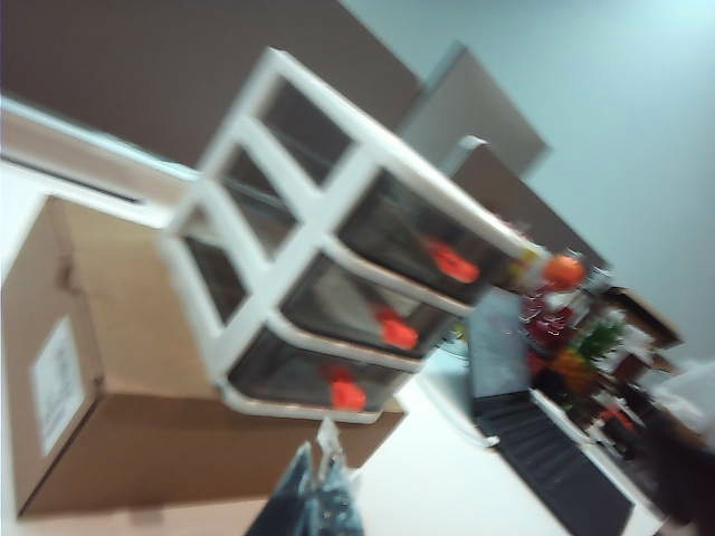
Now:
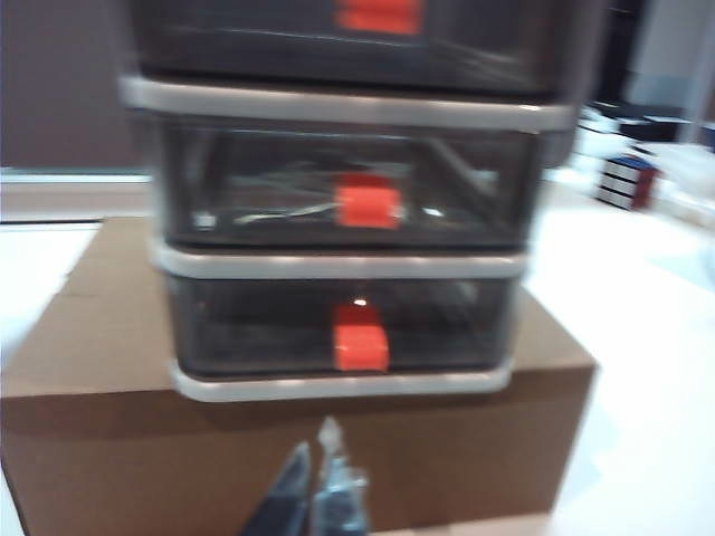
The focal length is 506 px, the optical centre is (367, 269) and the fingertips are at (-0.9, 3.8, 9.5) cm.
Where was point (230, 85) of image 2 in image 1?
[377, 265]
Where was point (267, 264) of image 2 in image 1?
[333, 346]
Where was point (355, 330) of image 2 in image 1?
[346, 386]
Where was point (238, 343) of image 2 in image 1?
[281, 381]
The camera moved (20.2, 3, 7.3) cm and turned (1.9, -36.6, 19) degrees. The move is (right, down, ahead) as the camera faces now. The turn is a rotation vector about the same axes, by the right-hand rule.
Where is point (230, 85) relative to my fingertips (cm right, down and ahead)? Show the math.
Match in image 1: (377, 265)
Lens distortion: small
Without the rotation = (377, 265) rotated by (-1.9, 36.6, -19) degrees = (751, 215)
Shift in x = 751 − 230 = 521 px
Pixels from centre = 751 − 367 = 384 px
Depth = (focal length × move right − pixels from centre × move ahead) ÷ shift = (506 × 20.2 − 384 × 7.3) ÷ 521 = (10221.2 − 2803.2) ÷ 521 = 7418 ÷ 521 = 14.2 cm
Right of the camera = (x − centre x) × depth ÷ focal length = (230 − 367) × 14.2 ÷ 506 = -3.8 cm
Down from the camera = (y − centre y) × depth ÷ focal length = (85 − 269) × 14.2 ÷ 506 = -5.2 cm
Offset = (right, down, depth) − fingertips = (-3.8, -5.2, 14.2) − (-0.9, 3.8, 9.5) = (-2.9, -9.0, 4.7) cm
Between the fingers? no
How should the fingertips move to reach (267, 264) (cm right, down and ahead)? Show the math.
Match in image 1: (333, 346)
Lens distortion: small
Without the rotation = (333, 346) rotated by (-1.9, 36.6, -19) degrees = (726, 327)
Shift in x = 726 − 267 = 459 px
Pixels from centre = 726 − 367 = 359 px
Depth = (focal length × move right − pixels from centre × move ahead) ÷ shift = (506 × 20.2 − 359 × 7.3) ÷ 459 = (10221.2 − 2620.7) ÷ 459 = 7600.5 ÷ 459 = 16.6 cm
Right of the camera = (x − centre x) × depth ÷ focal length = (267 − 367) × 16.6 ÷ 506 = -3.3 cm
Down from the camera = (y − centre y) × depth ÷ focal length = (264 − 269) × 16.6 ÷ 506 = -0.2 cm
Offset = (right, down, depth) − fingertips = (-3.3, -0.2, 16.6) − (-0.9, 3.8, 9.5) = (-2.4, -4.0, 7.1) cm
Between the fingers? no
